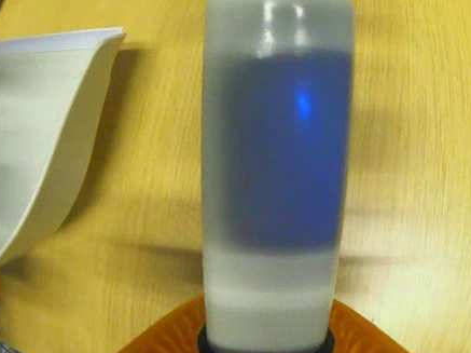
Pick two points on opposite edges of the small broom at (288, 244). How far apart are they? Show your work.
Physical size ≈ 3.4 cm
Opposite edges: (203, 243), (337, 246)
Size in pixels = √((337 - 203)² + (246 - 243)²) = 134 px
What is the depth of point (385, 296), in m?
0.159
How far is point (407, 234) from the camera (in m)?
0.161
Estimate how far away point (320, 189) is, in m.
0.078
